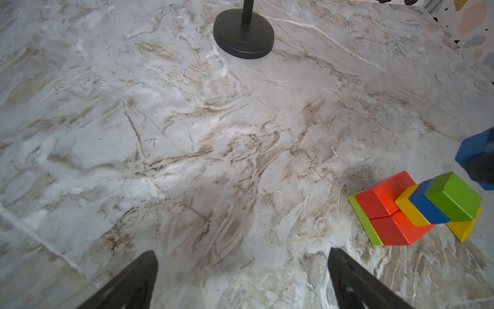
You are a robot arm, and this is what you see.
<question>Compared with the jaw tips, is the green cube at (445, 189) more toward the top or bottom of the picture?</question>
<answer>Top</answer>
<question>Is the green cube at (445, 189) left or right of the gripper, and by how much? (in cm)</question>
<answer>Right: 17.6cm</answer>
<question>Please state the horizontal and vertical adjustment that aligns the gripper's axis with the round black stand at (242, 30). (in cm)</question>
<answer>Right: 0.2cm; up: 14.5cm</answer>
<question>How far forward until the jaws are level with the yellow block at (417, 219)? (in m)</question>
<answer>0.071m</answer>
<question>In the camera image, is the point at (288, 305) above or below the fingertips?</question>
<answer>Below</answer>
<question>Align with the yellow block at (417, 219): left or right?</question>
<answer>Right</answer>
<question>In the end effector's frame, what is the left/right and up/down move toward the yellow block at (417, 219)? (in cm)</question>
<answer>Right: 17.9cm; down: 4.0cm</answer>
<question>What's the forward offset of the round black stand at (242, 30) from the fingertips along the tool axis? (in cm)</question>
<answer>31.2cm</answer>
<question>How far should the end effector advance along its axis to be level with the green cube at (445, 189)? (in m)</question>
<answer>0.062m</answer>
